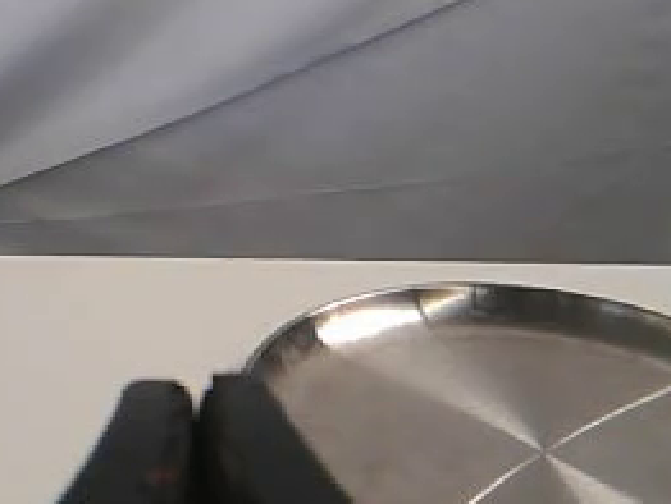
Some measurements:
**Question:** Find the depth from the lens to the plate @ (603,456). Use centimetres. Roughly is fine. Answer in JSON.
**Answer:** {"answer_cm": 51}

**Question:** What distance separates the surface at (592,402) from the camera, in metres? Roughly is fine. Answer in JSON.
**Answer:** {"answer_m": 0.54}

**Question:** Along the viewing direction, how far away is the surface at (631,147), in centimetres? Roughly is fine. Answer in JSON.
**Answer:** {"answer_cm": 117}

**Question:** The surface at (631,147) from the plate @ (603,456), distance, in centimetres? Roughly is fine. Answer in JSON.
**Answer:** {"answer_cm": 70}

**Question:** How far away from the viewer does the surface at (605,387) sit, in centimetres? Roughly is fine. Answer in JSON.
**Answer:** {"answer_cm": 55}

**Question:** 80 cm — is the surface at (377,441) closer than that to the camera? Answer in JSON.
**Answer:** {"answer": true}

